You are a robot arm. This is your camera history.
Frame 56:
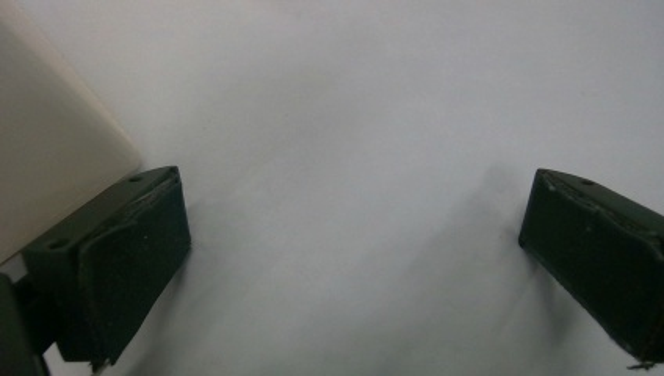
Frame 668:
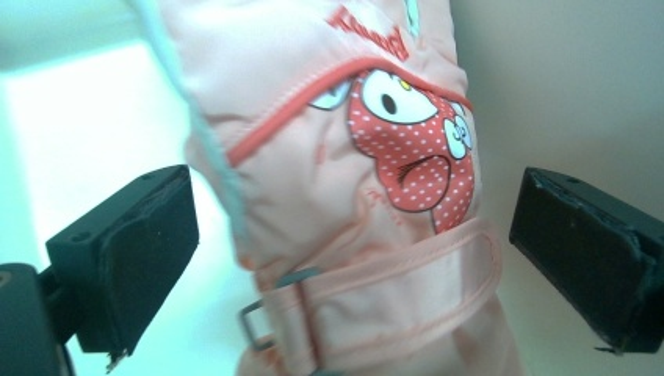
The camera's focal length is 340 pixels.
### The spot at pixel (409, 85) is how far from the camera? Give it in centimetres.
about 8.9 cm

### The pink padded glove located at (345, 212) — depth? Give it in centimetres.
about 8.0 cm

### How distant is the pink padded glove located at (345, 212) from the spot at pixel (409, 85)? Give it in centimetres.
about 3.8 cm

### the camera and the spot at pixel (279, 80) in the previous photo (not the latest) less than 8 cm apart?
nope

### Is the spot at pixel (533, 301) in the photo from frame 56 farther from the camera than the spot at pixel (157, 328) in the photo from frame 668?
nope

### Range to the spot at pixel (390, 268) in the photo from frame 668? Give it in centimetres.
about 7.9 cm

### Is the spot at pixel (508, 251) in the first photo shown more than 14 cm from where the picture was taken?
nope

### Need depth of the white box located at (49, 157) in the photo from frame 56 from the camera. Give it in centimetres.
about 7.9 cm

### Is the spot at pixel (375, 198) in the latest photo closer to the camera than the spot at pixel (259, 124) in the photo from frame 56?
yep

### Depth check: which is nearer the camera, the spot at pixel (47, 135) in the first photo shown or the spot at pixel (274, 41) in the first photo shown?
the spot at pixel (47, 135) in the first photo shown

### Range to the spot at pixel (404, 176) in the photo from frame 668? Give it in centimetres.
about 8.5 cm

